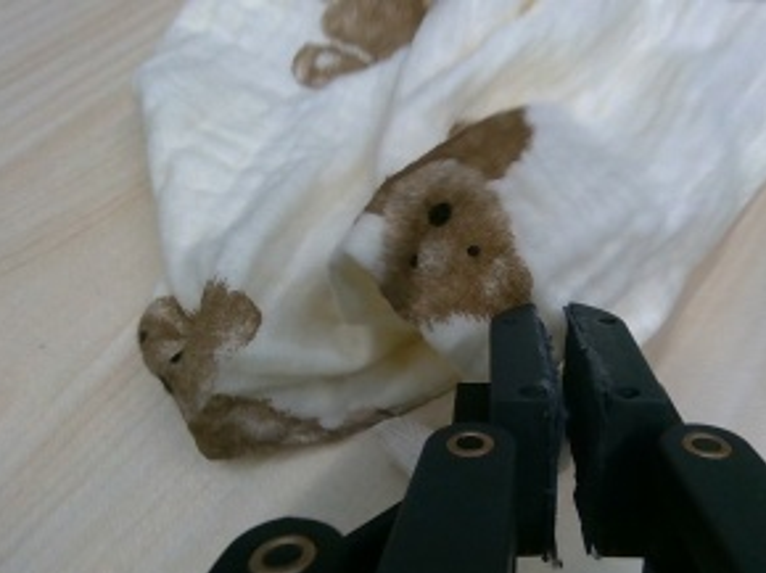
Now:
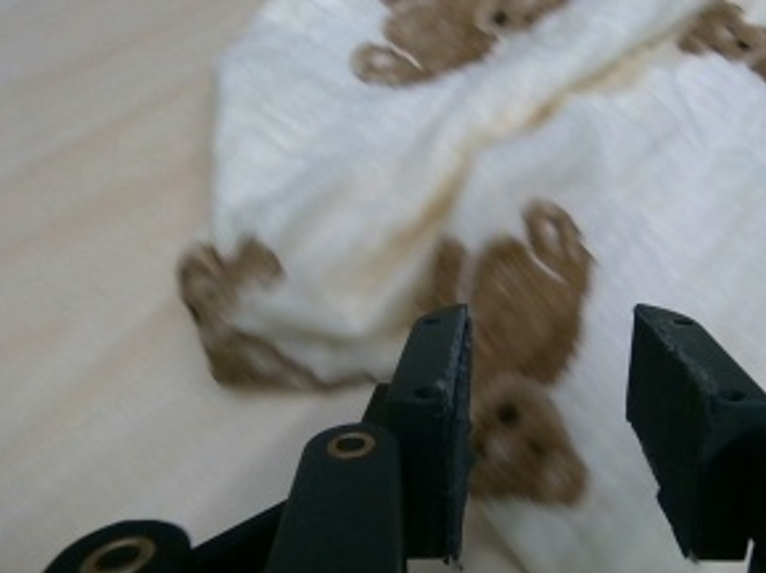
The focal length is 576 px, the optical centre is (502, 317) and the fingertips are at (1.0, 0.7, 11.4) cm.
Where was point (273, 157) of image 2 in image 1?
[221, 180]
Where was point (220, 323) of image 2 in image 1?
[198, 390]
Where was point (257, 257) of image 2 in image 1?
[228, 305]
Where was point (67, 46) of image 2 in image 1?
out of view
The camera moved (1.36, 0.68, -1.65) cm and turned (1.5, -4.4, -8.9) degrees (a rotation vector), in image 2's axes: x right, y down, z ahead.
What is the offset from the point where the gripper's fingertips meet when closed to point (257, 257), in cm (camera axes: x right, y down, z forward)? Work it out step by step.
In image 1: (228, 305)
Lens distortion: small
With the camera's turn undone = (228, 305) rotated by (-1.5, 4.4, 8.9) degrees = (284, 283)
Disparity in x = 284 - 257 = 27 px
Pixels from centre = 284 - 502 = -218 px
Depth = (focal length * move right - pixels from centre * move ahead) / disparity = (576 * 1.36 - (-218) * (-1.65)) / 27 = (783.36 - 359.7) / 27 = 423.66 / 27 = 15.7 cm
Right of the camera = (x - centre x) * depth / focal length = (257 - 502) * 15.7 / 576 = -6.7 cm
Down from the camera = (y - centre y) * depth / focal length = (257 - 317) * 15.7 / 576 = -1.6 cm
From the fingertips = (right, down, depth) - fingertips = (-6.7, -1.6, 15.7) - (1.0, 0.7, 11.4) = (-7.7, -2.3, 4.3) cm
Would closing now pinch that exact spot? no
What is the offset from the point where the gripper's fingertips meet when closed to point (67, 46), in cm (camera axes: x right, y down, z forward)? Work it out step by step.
In image 1: out of view, so can't triangulate
Depth by eye ≈ 18.8 cm
Right of the camera ≈ -14.4 cm
Down from the camera ≈ -9.0 cm
From the fingertips = (right, down, depth) - fingertips = (-14.4, -9.0, 18.8) - (1.0, 0.7, 11.4) = (-15.4, -9.7, 7.4) cm
Would closing now pinch that exact spot? no
